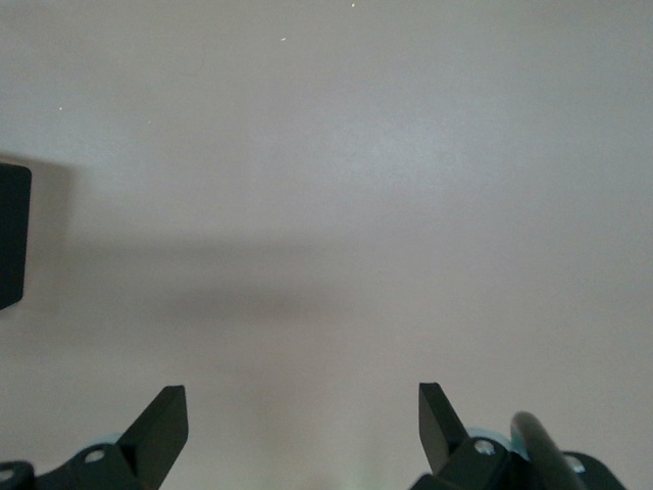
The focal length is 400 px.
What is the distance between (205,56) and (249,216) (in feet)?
0.81

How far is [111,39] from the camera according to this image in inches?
23.20

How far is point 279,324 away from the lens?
639mm

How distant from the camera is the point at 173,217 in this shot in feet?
2.04

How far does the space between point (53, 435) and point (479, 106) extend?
0.88 meters

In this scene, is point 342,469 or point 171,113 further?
point 342,469

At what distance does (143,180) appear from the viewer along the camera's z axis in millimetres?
615

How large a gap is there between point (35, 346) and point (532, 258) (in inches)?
32.50

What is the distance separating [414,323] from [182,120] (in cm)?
48.2

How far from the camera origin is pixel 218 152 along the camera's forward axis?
1.993 feet

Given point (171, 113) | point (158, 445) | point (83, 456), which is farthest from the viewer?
point (171, 113)

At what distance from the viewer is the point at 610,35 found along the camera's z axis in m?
0.57

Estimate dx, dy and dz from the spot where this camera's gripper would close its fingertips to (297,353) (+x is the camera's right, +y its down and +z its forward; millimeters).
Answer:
(-41, 115, 481)

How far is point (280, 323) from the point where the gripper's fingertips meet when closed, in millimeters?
484

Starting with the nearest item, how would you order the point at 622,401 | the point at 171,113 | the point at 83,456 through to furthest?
1. the point at 83,456
2. the point at 171,113
3. the point at 622,401

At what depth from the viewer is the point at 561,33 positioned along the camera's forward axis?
57.3 centimetres

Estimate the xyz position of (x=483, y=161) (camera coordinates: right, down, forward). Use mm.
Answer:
(235, -129, 600)

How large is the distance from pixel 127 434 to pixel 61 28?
2.288 feet

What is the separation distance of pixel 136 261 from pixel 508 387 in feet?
2.10

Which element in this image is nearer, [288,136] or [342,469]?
[288,136]

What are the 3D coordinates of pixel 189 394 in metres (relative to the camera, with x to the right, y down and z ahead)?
(-0.234, 0.247, 0.656)

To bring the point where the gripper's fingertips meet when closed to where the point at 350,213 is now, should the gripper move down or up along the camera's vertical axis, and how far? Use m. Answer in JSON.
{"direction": "up", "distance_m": 0.111}

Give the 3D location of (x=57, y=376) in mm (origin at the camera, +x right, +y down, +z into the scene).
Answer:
(-458, 219, 660)

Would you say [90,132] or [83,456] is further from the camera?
[90,132]

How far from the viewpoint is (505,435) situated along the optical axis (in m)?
0.66

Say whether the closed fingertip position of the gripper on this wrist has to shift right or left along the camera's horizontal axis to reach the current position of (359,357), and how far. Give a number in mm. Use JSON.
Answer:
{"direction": "right", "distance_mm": 61}

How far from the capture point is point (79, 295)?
64.2 centimetres
